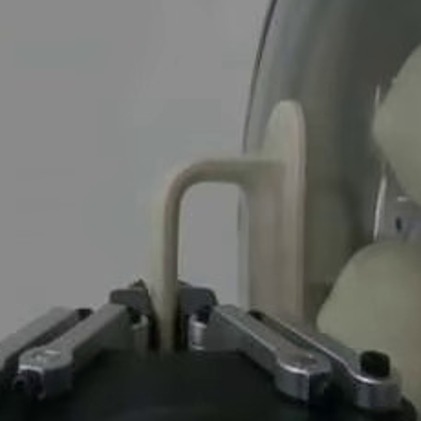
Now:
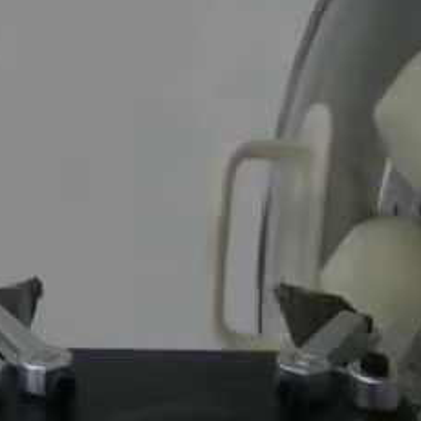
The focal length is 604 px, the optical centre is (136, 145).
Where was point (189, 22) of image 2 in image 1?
[145, 15]
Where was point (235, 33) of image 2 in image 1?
[197, 23]
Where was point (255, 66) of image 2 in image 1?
[222, 58]
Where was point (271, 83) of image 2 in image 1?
[241, 75]
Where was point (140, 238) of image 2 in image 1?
[110, 260]
